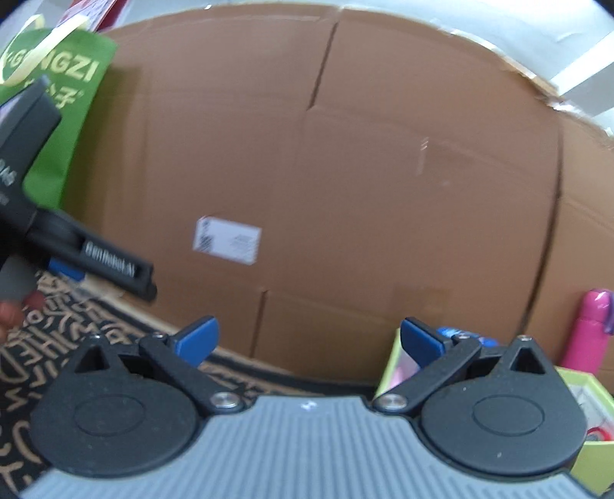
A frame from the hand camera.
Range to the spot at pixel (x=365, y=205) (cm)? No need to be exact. 31 cm
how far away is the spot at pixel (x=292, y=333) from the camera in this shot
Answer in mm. 348 mm
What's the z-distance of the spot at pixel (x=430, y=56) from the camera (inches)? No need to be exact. 11 in
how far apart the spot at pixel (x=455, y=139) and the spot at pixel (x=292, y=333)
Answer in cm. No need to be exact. 31 cm
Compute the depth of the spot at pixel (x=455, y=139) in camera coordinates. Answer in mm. 288 mm
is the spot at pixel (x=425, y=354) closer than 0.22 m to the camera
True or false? True
